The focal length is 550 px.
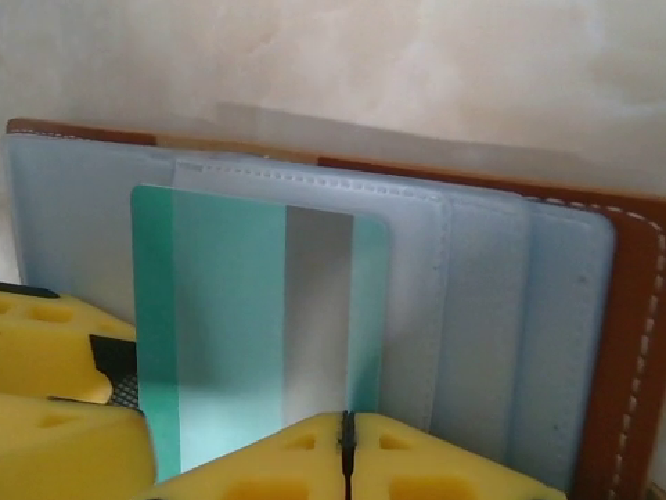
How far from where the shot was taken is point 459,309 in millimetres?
80

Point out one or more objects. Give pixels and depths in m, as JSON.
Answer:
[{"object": "teal card", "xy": [222, 313], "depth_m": 0.102}, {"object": "sleeve pages", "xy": [486, 301], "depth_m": 0.077}, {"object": "card holder", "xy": [632, 301], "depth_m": 0.070}, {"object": "desk", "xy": [459, 9], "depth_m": 0.081}]

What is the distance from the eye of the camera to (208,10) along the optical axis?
109mm

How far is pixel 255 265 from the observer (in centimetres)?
9.6

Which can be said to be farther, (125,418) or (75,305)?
(75,305)

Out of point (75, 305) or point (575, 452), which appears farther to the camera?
point (75, 305)

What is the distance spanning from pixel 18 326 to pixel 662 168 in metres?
0.122

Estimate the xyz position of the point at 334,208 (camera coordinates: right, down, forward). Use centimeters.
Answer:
(0.0, -0.7, 8.6)

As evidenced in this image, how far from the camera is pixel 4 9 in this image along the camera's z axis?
0.501 ft

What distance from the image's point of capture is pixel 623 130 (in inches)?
2.80

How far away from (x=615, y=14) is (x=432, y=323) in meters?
0.049

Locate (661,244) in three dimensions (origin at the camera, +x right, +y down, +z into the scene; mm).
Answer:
(42, -1, 68)

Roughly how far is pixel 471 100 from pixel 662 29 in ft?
0.087

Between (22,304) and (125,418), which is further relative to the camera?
(22,304)

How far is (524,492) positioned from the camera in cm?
6.5

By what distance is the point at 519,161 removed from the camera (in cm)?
8.0

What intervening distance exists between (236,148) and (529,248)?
6.4 centimetres

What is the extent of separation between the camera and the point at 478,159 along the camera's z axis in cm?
8.4
